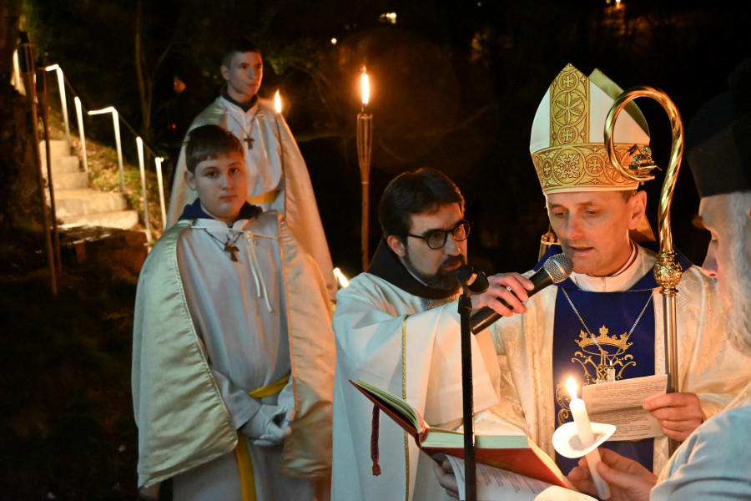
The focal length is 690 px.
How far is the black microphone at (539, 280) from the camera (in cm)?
181.8
